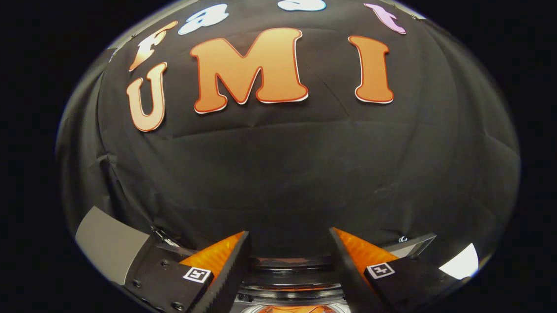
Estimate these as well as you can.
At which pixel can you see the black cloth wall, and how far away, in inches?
(288,174), 21 inches
